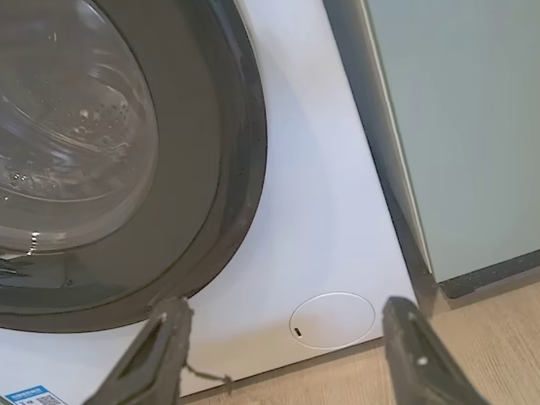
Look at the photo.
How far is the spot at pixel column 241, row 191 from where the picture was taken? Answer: 448 millimeters.
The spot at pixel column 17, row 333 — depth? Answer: 602 millimeters.
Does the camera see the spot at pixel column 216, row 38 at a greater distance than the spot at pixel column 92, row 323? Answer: No.
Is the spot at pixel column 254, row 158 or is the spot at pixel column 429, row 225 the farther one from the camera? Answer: The spot at pixel column 429, row 225.
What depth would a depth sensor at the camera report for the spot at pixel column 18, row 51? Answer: 432 millimeters.
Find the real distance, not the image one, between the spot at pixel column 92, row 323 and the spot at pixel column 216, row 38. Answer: 352 millimeters.
